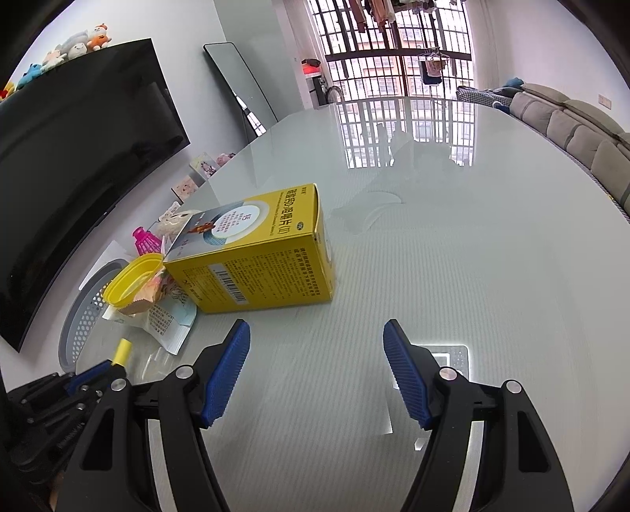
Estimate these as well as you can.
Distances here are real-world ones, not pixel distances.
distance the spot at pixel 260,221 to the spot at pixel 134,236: 17 centimeters
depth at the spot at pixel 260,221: 15 centimeters
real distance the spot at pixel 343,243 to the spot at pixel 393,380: 13 centimeters
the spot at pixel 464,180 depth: 25 centimeters
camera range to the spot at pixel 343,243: 22 centimeters
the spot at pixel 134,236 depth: 20 centimeters
